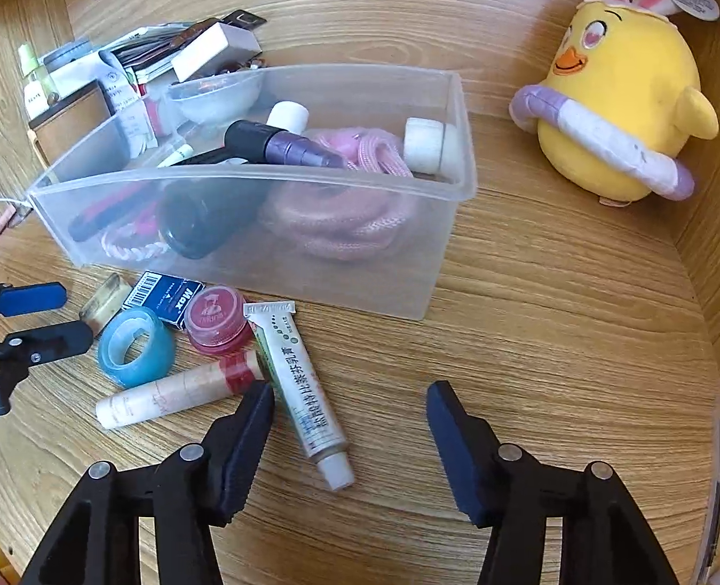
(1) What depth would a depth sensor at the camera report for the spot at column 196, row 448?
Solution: 71 millimetres
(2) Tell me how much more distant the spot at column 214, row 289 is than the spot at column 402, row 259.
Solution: 29 millimetres
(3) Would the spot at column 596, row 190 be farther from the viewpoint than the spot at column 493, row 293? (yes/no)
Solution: yes
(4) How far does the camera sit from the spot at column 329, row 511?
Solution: 98 millimetres
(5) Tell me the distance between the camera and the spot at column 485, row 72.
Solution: 268 millimetres
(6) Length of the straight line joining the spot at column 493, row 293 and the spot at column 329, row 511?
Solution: 124 millimetres
